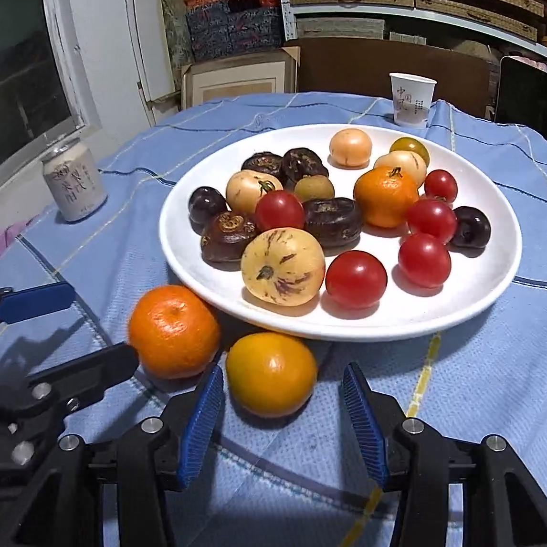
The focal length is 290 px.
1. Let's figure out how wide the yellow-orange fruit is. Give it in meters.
0.038 metres
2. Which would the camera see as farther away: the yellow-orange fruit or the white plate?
The white plate
